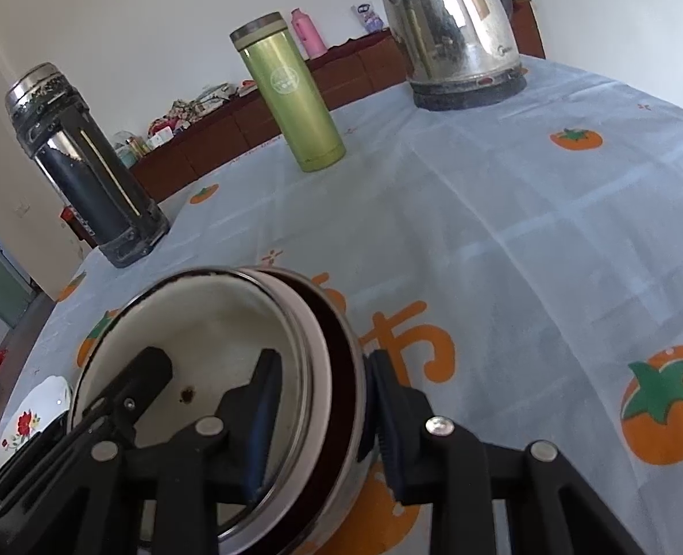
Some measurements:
<question>How far does the surface at (36, 306) lie from the point of view of this shot?
Options: 40 cm | 86 cm | 382 cm | 181 cm</question>
<answer>382 cm</answer>
<question>The surface at (504, 440) is how far from the camera?
Options: 3 cm | 7 cm | 4 cm | 12 cm</question>
<answer>12 cm</answer>
<question>I'd like the distance from the camera to the surface at (275, 211).
Options: 62 cm | 20 cm | 108 cm | 36 cm</question>
<answer>36 cm</answer>
<question>Verify: the surface at (184, 181) has smaller depth from the camera than the surface at (284, 52).
Options: Yes | No</question>
<answer>No</answer>
